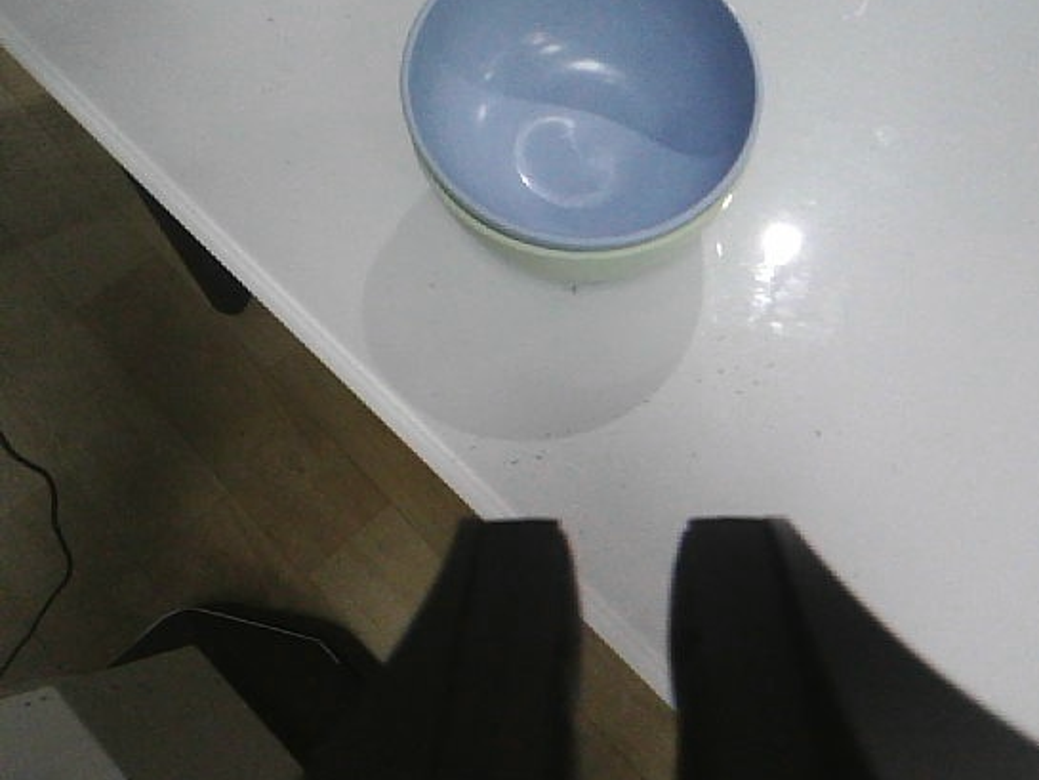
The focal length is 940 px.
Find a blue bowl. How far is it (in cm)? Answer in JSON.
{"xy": [582, 79], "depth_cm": 41.3}
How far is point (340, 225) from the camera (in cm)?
40.9
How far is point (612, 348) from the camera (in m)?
0.386
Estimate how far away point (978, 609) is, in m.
0.345
